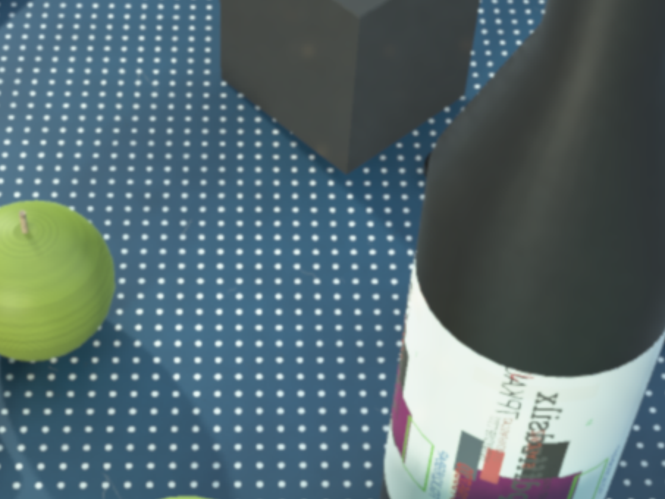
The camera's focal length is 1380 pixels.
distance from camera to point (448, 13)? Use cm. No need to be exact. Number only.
61
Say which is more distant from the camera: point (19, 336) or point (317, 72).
point (317, 72)
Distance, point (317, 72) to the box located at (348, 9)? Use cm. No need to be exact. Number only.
5
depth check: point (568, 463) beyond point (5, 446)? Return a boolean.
false
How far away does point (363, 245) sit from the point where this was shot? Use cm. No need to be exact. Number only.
60
